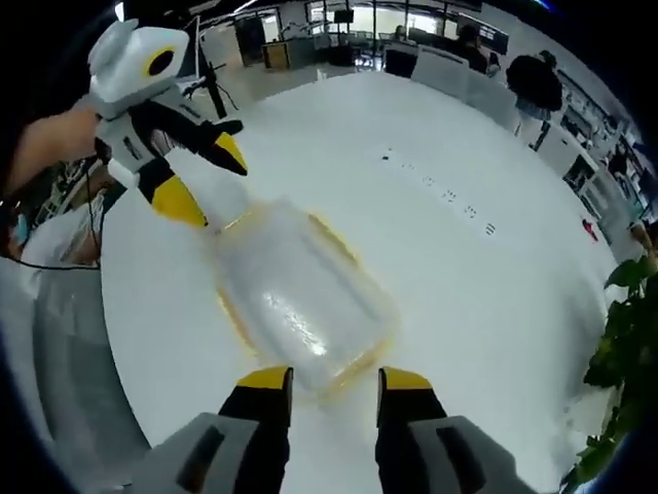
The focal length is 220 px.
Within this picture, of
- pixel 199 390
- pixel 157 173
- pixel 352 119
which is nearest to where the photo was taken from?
pixel 157 173

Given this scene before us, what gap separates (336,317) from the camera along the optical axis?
0.739ft

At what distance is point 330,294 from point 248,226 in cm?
15.1

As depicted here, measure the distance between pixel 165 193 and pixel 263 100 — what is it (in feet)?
2.036

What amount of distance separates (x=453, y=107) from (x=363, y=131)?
41.4 centimetres

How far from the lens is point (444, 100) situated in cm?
50.6

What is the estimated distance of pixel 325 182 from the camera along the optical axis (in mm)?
314

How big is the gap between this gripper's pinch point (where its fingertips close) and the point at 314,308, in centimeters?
10.7

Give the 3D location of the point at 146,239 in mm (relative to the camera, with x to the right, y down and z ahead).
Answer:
(-343, -42, 294)

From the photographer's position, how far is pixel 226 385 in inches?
7.58

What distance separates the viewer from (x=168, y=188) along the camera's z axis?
117 mm

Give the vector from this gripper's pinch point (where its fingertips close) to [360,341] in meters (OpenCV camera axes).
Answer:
(0.020, 0.027, 0.085)

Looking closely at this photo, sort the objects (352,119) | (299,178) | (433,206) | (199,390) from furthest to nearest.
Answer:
(352,119), (299,178), (433,206), (199,390)

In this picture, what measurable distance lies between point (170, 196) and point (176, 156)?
47.7 centimetres

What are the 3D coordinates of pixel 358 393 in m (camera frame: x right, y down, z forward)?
(0.028, 0.133, 0.188)

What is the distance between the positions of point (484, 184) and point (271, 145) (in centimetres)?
42.0

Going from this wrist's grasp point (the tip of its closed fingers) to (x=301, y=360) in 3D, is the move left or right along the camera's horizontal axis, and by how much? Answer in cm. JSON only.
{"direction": "left", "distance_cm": 4.1}

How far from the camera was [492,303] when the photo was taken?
0.218 meters

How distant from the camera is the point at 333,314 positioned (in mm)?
227

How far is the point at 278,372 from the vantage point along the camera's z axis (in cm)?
9.7

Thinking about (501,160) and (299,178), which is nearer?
(299,178)

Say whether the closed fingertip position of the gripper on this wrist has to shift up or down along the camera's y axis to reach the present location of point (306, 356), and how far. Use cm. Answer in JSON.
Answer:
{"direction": "down", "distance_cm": 4.2}

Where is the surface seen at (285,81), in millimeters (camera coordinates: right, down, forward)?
(-721, -2878, 2508)

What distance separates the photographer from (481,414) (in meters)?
0.159

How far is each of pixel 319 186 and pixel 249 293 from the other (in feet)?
0.602

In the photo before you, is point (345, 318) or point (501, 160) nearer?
point (345, 318)

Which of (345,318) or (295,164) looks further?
(295,164)
